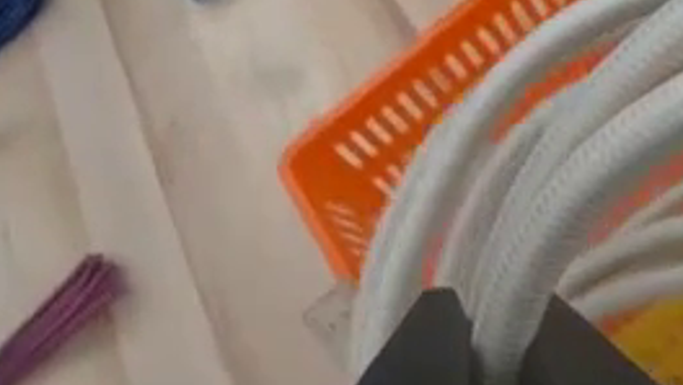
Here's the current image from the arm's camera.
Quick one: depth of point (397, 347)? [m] Around 0.085 m
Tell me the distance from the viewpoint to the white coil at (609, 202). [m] Around 0.087 m
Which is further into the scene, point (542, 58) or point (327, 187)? Point (327, 187)
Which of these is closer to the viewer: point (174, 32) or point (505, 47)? Point (505, 47)
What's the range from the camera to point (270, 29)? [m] Around 0.397 m
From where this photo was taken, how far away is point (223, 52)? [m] Around 0.407 m
